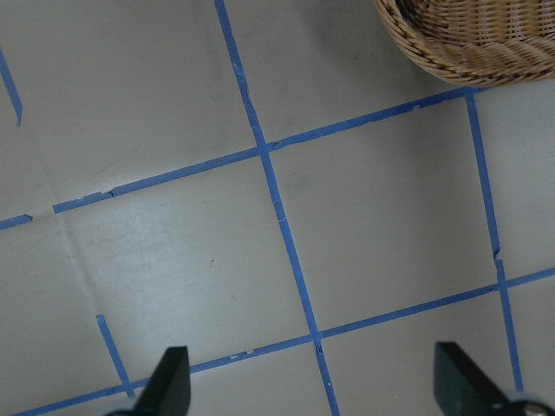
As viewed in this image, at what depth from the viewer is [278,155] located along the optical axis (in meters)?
0.452

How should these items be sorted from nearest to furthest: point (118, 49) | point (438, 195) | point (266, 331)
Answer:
point (118, 49)
point (438, 195)
point (266, 331)

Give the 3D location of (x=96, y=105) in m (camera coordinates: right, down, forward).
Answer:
(-0.198, -0.112, 0.438)

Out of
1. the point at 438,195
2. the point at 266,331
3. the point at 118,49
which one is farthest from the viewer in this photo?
the point at 266,331

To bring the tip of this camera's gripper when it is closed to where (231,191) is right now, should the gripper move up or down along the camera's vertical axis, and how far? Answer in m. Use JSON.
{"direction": "up", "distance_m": 0.076}

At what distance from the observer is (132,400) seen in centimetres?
51.3

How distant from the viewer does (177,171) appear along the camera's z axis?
0.454m

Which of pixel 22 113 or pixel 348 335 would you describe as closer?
pixel 22 113

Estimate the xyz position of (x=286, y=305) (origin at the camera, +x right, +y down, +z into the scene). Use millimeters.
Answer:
(9, 118, 490)

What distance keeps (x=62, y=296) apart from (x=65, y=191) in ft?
0.425

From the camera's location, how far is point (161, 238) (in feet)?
1.540

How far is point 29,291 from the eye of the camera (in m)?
0.480

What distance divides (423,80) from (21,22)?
0.431 metres

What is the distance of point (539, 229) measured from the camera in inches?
18.78

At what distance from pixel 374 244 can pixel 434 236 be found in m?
0.071

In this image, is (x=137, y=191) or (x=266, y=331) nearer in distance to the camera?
(x=137, y=191)

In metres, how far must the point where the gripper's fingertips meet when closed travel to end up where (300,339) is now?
0.356

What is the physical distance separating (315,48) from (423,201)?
8.30 inches

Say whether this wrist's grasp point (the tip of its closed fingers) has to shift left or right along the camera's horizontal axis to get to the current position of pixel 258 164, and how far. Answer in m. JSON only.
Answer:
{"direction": "left", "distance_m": 0.035}

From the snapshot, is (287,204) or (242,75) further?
(287,204)

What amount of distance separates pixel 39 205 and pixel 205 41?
26.4cm

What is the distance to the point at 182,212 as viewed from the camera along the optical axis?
0.464 meters

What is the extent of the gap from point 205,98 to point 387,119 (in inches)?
7.89

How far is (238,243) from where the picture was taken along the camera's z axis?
472mm

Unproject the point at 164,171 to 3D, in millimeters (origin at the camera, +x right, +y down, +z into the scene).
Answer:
(-129, -42, 454)

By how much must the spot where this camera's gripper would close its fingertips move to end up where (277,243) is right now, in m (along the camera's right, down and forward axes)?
(-0.013, -0.015, 0.313)

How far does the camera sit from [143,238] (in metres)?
0.469
